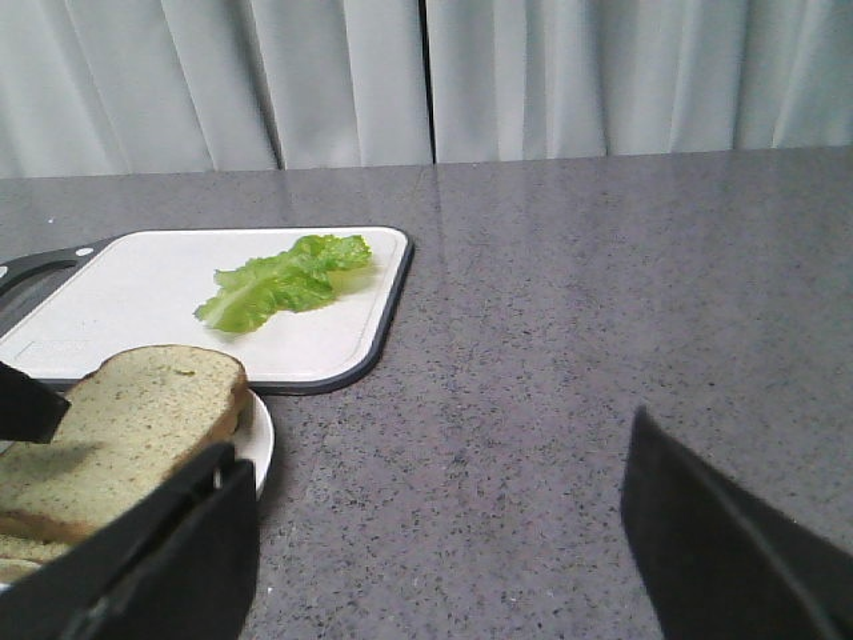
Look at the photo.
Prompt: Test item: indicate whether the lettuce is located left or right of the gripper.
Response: Left

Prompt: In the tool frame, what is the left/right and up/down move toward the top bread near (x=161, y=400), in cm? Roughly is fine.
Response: Left by 16 centimeters, down by 12 centimeters

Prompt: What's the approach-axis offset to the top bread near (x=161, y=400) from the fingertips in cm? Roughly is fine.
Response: 24 centimeters

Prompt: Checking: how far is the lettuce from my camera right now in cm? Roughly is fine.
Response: 53 centimeters

